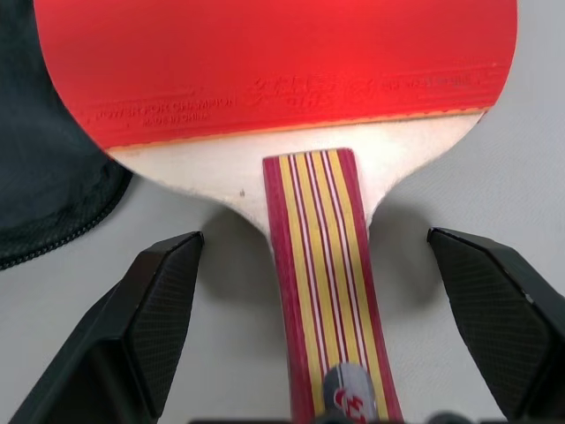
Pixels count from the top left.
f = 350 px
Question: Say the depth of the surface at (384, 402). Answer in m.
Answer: 0.077

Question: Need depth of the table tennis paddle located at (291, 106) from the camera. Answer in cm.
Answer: 9.8

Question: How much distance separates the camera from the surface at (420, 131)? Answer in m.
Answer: 0.101

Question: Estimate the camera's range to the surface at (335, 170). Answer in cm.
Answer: 9.3

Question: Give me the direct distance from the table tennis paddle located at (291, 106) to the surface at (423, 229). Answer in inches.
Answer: 2.3

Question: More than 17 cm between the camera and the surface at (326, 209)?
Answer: Nope.

